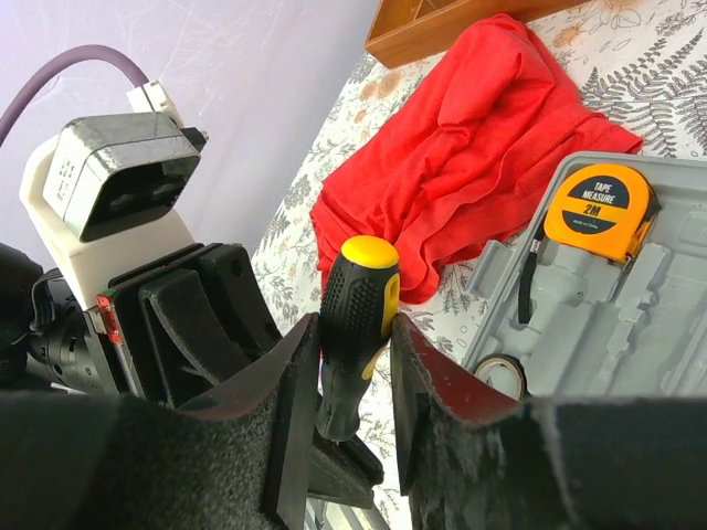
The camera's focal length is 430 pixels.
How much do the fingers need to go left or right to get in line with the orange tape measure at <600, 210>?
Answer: Maybe 15.3 cm right.
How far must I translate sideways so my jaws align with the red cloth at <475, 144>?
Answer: Close to 10.3 cm right.
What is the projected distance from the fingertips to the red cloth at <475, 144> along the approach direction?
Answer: Estimated 24.5 cm.
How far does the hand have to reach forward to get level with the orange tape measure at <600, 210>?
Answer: 12.1 cm from the fingertips.
